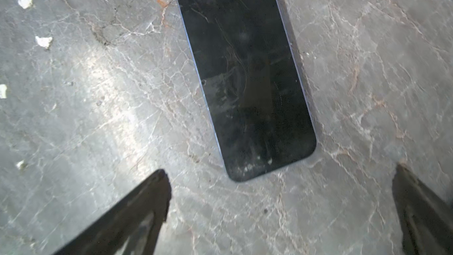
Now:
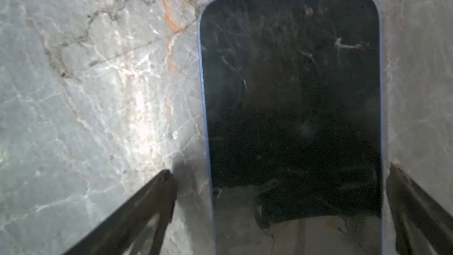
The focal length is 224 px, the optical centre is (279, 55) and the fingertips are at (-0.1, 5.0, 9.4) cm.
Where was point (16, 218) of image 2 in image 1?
[88, 136]
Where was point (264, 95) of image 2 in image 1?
[218, 23]
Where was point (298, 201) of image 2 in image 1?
[249, 77]
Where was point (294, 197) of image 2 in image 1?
[245, 74]
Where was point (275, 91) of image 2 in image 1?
[223, 19]
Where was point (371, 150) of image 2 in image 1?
[282, 38]
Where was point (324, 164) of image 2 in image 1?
[259, 52]
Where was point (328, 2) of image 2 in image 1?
out of view
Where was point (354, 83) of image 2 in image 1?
[263, 5]
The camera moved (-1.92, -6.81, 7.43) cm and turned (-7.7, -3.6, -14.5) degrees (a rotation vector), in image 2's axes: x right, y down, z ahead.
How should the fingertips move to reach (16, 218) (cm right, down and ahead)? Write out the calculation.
In image 1: (88, 136)
Lens distortion: small
With the camera's turn undone = (88, 136) rotated by (7.7, 3.6, 14.5) degrees = (106, 56)
Shift in y = 56 - 218 = -162 px
Pixels from centre = 56 - 55 = 1 px
Depth = (focal length · move down - pixels from centre · move ahead) / shift = (224 · (-6.81) - 1 · 7.43) / (-162) = (-1525.44 - 7.43) / (-162) = -1532.87 / (-162) = 9.5 cm
Right of the camera ≈ -11.2 cm
Down from the camera ≈ 6.5 cm
Offset = (right, down, depth) - fingertips = (-11.2, 6.5, 9.5) - (-0.1, 5.0, 9.4) = (-11.1, 1.5, 0.1) cm
Between the fingers? no
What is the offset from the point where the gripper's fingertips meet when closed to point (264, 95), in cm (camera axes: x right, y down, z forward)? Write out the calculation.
In image 1: (218, 23)
Lens distortion: small
With the camera's turn undone = (218, 23) rotated by (7.7, 3.6, 14.5) degrees = (245, -20)
Shift in y = -20 - 95 = -115 px
Pixels from centre = -20 - 55 = -75 px
Depth = (focal length · move down - pixels from centre · move ahead) / shift = (224 · (-6.81) - (-75) · 7.43) / (-115) = (-1525.44 - (-557.25)) / (-115) = -968.19 / (-115) = 8.4 cm
Right of the camera = (x - centre x) · depth / focal length = (264 - 279) · 8.4 / 224 = -0.6 cm
Down from the camera = (y - centre y) · depth / focal length = (95 - 55) · 8.4 / 224 = 1.5 cm
Offset = (right, down, depth) - fingertips = (-0.6, 1.5, 8.4) - (-0.1, 5.0, 9.4) = (-0.5, -3.5, -1.0) cm
Between the fingers? no
